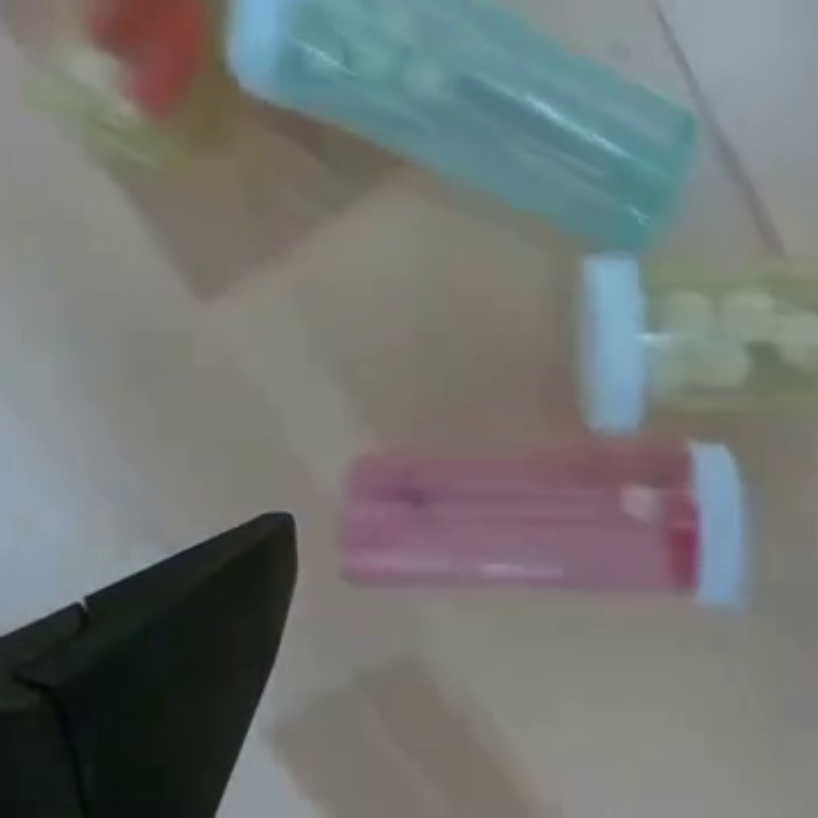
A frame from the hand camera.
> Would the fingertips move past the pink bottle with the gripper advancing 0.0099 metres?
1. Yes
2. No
2
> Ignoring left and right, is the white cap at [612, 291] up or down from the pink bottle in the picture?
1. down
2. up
2
